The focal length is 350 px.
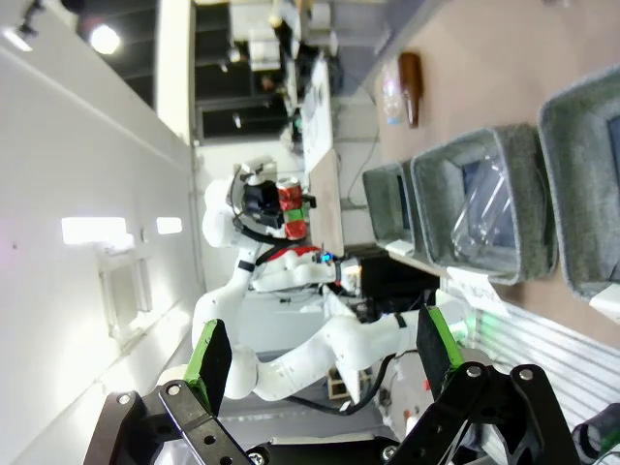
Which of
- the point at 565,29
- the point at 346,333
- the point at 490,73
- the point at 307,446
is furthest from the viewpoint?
the point at 346,333

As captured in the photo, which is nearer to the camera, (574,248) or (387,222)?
(574,248)

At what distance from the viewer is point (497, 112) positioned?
0.51 metres

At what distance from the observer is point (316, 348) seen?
2.651ft

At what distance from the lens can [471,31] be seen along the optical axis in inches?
19.43

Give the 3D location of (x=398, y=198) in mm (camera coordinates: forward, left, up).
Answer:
(913, -251, 120)

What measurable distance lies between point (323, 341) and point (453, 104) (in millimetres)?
608

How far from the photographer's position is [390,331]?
31.20 inches

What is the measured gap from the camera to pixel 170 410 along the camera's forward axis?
8.8 centimetres

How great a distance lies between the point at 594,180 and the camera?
0.29 metres

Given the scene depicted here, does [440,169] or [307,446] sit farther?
[440,169]

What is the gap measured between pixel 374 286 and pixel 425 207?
3.462ft

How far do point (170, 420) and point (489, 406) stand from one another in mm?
93

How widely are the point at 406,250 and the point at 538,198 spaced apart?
0.45 metres

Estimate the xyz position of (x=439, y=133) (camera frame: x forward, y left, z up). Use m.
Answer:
(0.741, -0.308, 0.251)

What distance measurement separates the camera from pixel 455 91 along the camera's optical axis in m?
0.64

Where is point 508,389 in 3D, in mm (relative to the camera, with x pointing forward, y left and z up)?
(87, -61, -44)

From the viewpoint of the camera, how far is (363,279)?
165.5 cm

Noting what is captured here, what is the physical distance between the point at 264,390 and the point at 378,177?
61.0 centimetres

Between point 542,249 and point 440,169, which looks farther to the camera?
point 440,169

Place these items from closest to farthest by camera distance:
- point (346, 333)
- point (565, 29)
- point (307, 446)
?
point (307, 446) < point (565, 29) < point (346, 333)

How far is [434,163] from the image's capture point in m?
0.62

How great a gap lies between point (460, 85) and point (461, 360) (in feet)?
2.19
